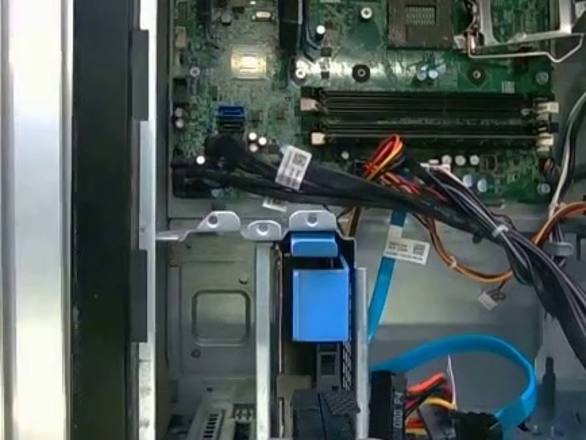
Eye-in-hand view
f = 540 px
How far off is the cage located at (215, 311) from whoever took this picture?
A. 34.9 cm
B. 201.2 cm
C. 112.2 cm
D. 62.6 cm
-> A. 34.9 cm
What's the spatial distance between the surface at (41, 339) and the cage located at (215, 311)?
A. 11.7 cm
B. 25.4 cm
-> A. 11.7 cm
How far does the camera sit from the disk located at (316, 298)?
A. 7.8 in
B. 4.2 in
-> A. 7.8 in
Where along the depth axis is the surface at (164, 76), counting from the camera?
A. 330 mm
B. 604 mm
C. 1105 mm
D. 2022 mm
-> A. 330 mm
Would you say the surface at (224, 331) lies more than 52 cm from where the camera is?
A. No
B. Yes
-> A. No
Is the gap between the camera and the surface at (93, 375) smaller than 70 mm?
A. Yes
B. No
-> B. No
